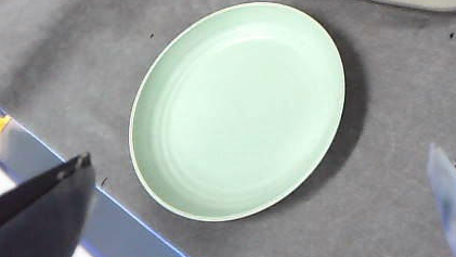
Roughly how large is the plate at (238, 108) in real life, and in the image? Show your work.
Actual size ~ 19.5 cm
Edges: (153, 196), (321, 27)
Apparent size = sqrt((321 - 153)**2 + (196 - 27)**2) = 238 px
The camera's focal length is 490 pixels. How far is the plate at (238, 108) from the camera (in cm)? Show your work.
Depth = focal length * actual size / apparent size = 490 * 19.5 / 238 = 40.1 cm
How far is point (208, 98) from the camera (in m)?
0.441
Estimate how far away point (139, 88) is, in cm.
48.7
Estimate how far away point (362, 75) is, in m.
0.397
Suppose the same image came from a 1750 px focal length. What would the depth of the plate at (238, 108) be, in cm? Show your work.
Depth = focal length * actual size / apparent size = 1750 * 19.5 / 238 = 143.4 cm
